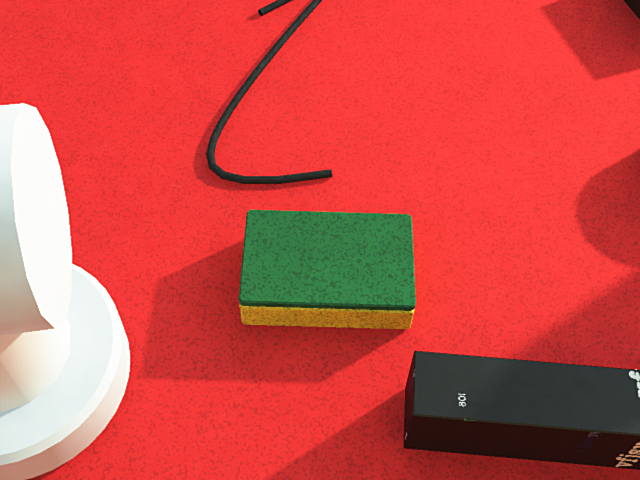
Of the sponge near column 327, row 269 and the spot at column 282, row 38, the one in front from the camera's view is the sponge near column 327, row 269.
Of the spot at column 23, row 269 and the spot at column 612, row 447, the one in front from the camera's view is the spot at column 23, row 269.
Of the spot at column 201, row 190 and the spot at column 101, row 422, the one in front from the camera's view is the spot at column 101, row 422.
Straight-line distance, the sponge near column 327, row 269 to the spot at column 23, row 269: 8.4 inches.
